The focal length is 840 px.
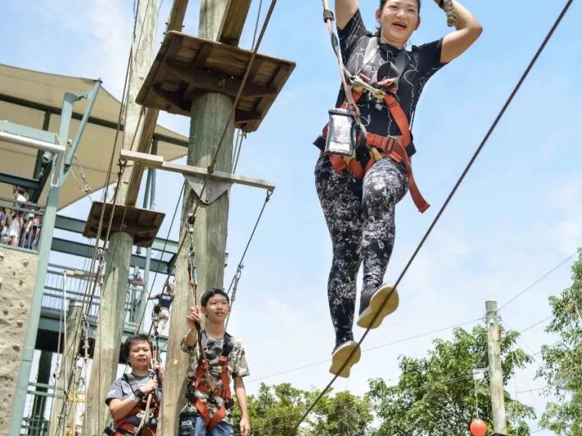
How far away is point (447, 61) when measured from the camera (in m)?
3.89

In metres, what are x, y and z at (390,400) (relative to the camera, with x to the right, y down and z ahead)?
(2.91, 5.31, 24.28)

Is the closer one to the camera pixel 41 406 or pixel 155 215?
pixel 155 215

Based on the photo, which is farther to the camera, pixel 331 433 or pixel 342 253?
pixel 331 433

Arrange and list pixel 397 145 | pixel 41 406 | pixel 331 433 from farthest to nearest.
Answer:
pixel 331 433 → pixel 41 406 → pixel 397 145

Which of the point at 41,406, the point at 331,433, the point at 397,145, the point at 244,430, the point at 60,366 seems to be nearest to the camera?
the point at 397,145

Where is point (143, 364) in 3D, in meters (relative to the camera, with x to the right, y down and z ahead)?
(-0.88, 0.88, 5.09)

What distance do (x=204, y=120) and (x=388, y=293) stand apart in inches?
105

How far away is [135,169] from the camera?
8.77 meters

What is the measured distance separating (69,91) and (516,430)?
541 inches

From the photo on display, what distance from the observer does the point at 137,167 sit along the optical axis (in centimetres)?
860

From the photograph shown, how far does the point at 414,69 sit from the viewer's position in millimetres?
3817

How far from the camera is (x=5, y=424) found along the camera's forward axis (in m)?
9.92

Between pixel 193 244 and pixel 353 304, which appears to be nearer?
pixel 353 304

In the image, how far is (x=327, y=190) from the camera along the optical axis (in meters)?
3.73

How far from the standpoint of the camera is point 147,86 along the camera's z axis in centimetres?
559

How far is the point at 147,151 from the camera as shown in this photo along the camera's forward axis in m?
8.58

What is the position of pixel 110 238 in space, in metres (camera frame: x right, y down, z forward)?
(-2.08, 0.24, 9.85)

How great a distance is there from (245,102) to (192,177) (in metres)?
0.83

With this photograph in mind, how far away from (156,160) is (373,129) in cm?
212

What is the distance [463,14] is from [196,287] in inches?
84.5

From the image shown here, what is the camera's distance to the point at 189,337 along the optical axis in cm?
449

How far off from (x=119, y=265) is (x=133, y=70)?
2498 millimetres
